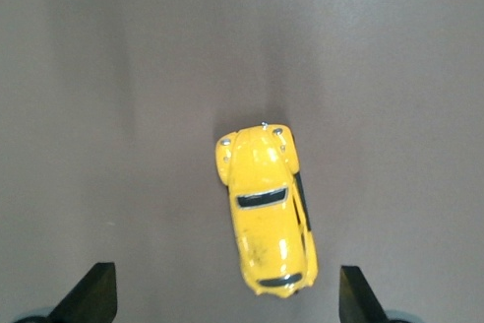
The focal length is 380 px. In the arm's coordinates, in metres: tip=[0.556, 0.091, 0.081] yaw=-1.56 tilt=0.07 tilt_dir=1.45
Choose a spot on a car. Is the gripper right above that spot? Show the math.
Car: pixel (268, 208)
Going straight down, the gripper lands at: (242, 233)
Offset right in the picture ~ 0.014 m
Offset up in the picture ~ 0.015 m
Picture right, in the arm's axes = (cos(yaw), sin(yaw)) = (cos(-1.56), sin(-1.56)) = (0.011, -1.000)
Picture up, in the arm's axes = (-sin(yaw), cos(yaw)) = (1.000, 0.011)
Move = offset right * picture right + offset up * picture up = 0.014 * (0.011, -1.000) + 0.015 * (1.000, 0.011) = (0.015, -0.014) m
New position = tip + move = (0.556, 0.091) + (0.015, -0.014) = (0.571, 0.077) m
Distance to move = sqrt(0.015**2 + (-0.014)**2) = 0.021 m
Lined up (within 0.02 m)? 0.021 >= 0.02, so no
